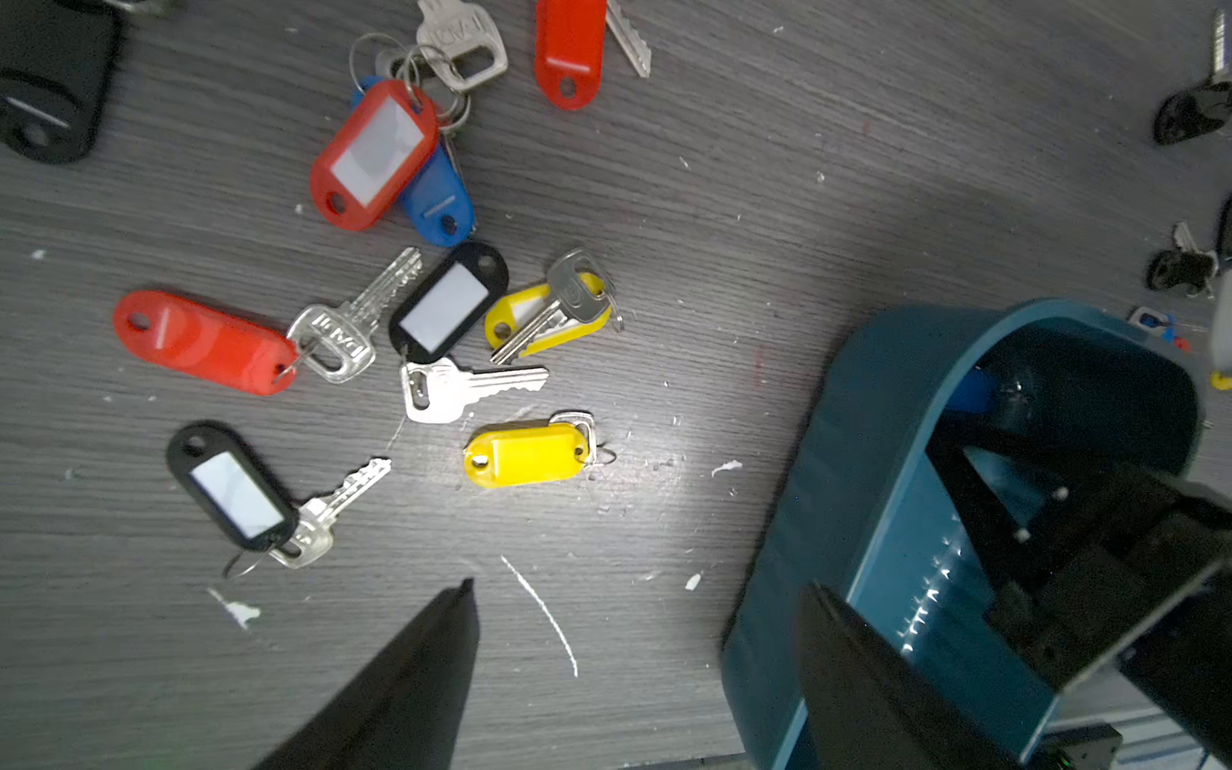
<question>How wide does the yellow-tagged key located at (523, 455) measure?</question>
<answer>About 2.2 cm</answer>
<question>Okay, and how long is the yellow-tagged key located at (523, 455)?</question>
<answer>About 5.3 cm</answer>
<question>What's the distance to the red-tagged key located at (169, 330) from the camera position?</question>
<answer>About 13.3 cm</answer>
